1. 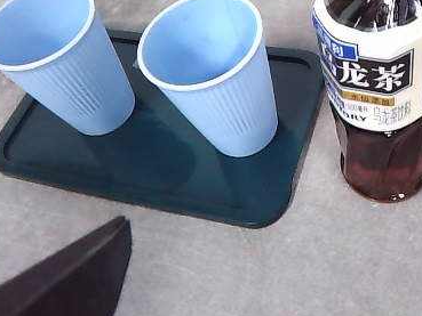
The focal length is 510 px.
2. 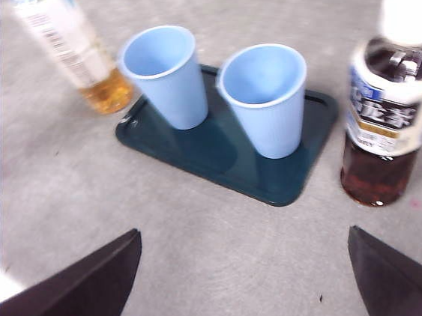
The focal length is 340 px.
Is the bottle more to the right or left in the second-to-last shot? right
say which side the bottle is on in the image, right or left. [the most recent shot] right
